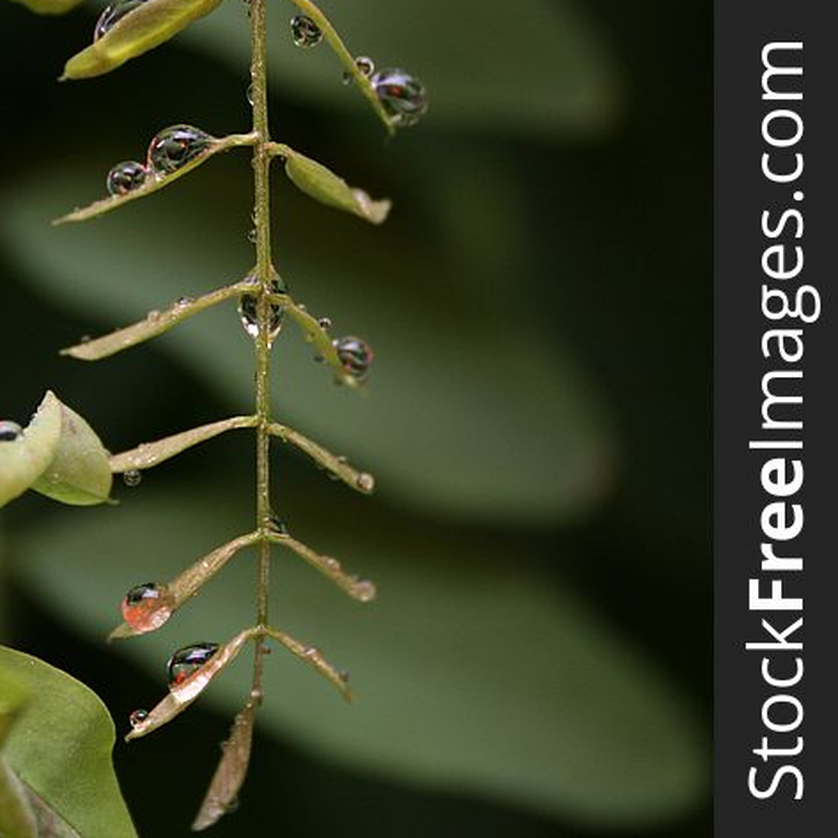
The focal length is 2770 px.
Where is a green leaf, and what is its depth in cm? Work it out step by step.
Position in the image: (404, 654)
Edge pixels: (43, 521), (702, 766)
Apparent span = sqrt((702 - 43)**2 + (766 - 521)**2) = 703 px
Real span ~ 5.4 cm
Depth = focal length * real span / apparent span = 2770 * 5.4 / 703 = 21.3 cm
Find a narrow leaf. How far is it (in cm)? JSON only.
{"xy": [156, 181], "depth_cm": 12.5}
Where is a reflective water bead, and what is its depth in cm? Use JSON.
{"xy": [126, 7], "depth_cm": 13.0}
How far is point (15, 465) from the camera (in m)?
0.116
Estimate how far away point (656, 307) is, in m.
0.236
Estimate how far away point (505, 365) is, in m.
0.218
